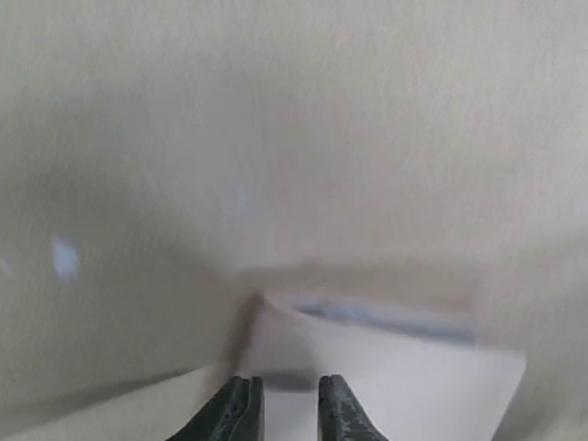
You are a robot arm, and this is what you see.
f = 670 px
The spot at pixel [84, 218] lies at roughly 5.1 inches from the camera.
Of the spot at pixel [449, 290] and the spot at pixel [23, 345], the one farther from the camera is the spot at pixel [449, 290].
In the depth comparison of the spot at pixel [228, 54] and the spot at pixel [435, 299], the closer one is the spot at pixel [228, 54].
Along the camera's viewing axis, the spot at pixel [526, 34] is 6.7 inches out.
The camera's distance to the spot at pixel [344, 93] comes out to 5.9 inches.
